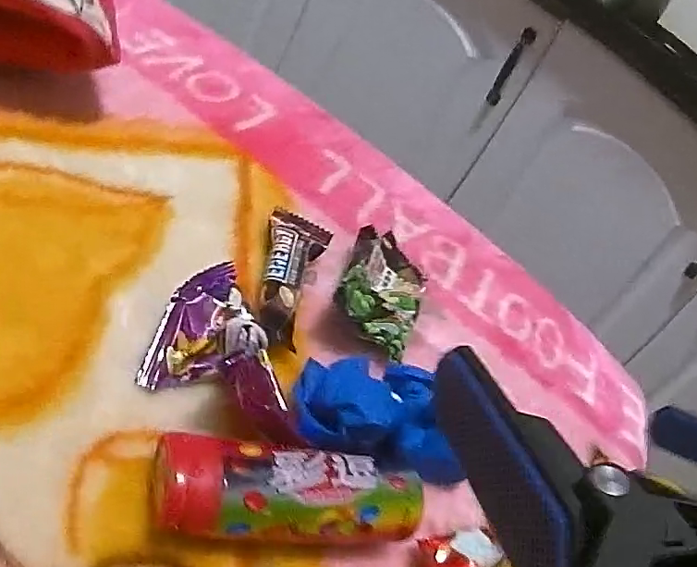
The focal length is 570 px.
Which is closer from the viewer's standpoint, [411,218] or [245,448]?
[245,448]

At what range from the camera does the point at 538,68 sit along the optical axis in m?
0.740

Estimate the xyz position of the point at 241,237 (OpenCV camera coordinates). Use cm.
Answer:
(-5.2, -2.3, 27.5)

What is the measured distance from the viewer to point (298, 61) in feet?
3.113

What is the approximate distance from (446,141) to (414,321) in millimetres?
640

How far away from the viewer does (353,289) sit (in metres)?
0.265

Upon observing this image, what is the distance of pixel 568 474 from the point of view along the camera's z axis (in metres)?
0.087

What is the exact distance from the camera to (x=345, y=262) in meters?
0.303

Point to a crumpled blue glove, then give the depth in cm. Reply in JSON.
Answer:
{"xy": [372, 412], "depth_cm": 19.9}

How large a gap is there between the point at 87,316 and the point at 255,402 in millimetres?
74

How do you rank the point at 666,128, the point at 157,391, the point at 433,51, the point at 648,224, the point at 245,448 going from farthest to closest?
the point at 433,51 → the point at 648,224 → the point at 666,128 → the point at 157,391 → the point at 245,448

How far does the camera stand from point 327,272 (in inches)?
11.45

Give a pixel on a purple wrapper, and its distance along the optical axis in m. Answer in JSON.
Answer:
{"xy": [211, 332], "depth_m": 0.206}

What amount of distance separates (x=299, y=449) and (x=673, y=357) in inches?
30.78

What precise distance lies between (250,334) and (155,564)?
8.5cm

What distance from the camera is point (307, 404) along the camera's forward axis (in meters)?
0.202

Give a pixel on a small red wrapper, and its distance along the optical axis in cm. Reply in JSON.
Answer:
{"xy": [455, 555], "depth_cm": 20.0}

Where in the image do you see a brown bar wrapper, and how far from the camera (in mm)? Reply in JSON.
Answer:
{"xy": [286, 268], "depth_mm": 251}

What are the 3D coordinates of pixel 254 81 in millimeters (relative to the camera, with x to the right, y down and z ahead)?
(-66, -149, 400)

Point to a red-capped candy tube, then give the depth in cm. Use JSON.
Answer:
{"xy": [284, 486], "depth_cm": 16.7}

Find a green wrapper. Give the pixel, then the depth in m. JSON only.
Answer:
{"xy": [380, 292], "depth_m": 0.281}

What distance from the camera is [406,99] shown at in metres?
0.867

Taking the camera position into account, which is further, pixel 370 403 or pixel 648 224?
pixel 648 224
